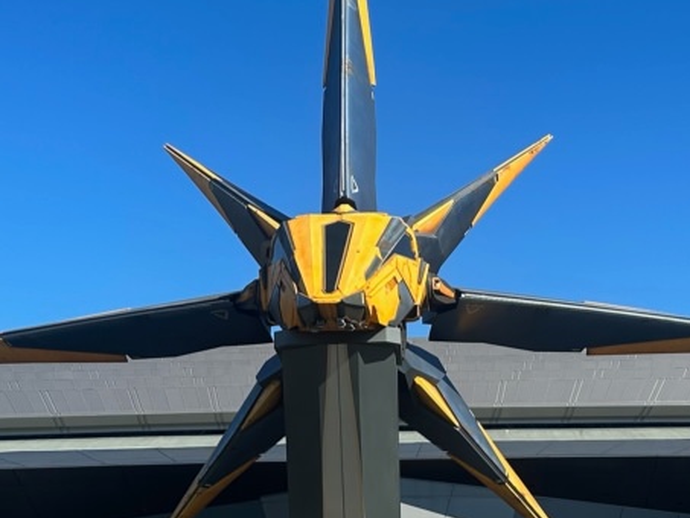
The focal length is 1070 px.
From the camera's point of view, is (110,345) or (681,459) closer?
(110,345)

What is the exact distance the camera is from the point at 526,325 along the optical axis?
1657 centimetres

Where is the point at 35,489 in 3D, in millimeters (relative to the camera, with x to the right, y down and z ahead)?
(-10159, 7580, 35696)

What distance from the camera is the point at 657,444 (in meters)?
35.0

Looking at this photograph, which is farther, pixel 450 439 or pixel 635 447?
pixel 635 447

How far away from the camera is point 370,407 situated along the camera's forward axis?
1481 cm

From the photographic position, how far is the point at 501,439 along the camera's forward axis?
36.8 m

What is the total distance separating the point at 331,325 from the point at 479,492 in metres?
24.0

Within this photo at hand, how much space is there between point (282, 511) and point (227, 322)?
71.2 feet

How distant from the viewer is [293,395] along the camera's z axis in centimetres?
1494

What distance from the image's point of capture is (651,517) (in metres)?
36.8

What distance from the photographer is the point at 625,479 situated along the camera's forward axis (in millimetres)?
35176

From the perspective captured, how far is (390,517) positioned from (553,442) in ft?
72.6

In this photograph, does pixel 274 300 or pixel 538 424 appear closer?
pixel 274 300

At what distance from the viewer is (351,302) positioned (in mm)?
14132

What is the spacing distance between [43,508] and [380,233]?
25.9 metres

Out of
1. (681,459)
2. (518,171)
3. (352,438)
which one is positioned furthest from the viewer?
(681,459)

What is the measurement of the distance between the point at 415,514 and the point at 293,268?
23.5 meters

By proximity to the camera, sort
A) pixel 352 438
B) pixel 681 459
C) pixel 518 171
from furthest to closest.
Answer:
1. pixel 681 459
2. pixel 518 171
3. pixel 352 438

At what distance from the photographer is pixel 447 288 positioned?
16374 millimetres

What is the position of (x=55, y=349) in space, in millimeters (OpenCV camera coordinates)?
(-4573, 1428, 17081)

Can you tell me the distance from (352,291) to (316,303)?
1.67ft

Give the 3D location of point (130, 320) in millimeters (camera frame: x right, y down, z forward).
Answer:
(-3383, 968, 16982)
